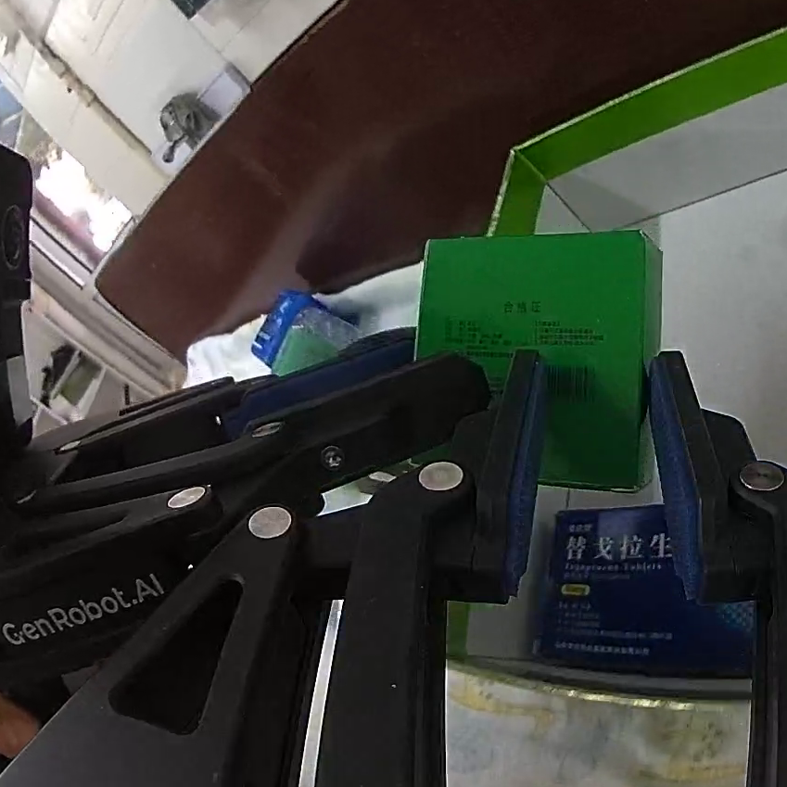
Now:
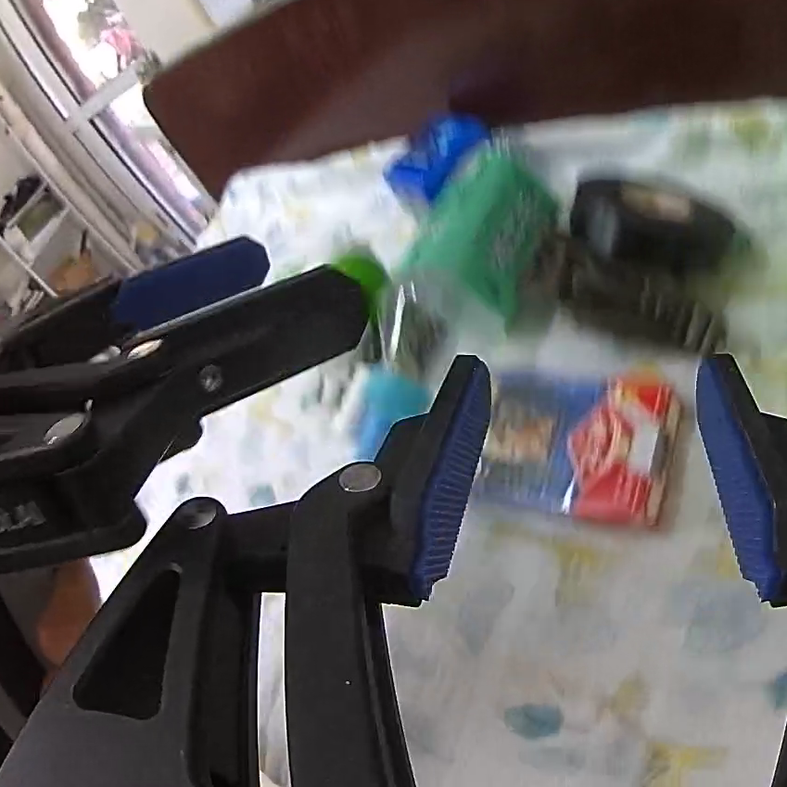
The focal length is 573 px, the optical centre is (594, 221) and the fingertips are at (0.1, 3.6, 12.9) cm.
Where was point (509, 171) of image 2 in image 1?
[313, 340]
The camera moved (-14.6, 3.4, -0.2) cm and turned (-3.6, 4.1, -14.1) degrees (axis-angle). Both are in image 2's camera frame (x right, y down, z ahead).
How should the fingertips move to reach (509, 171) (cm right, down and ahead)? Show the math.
Match in image 1: (313, 340)
Lens distortion: too large to triangulate
Depth by eye ≈ 27.5 cm
Right of the camera = (x − centre x) × depth ÷ focal length = (509 − 594) × 27.5 ÷ 573 = -4.1 cm
Down from the camera = (y − centre y) × depth ÷ focal length = (171 − 221) × 27.5 ÷ 573 = -2.4 cm
From the fingertips = (right, down, depth) − fingertips = (-4.1, -2.4, 27.5) − (0.1, 3.6, 12.9) = (-4.2, -6.0, 14.6) cm
Between the fingers? no
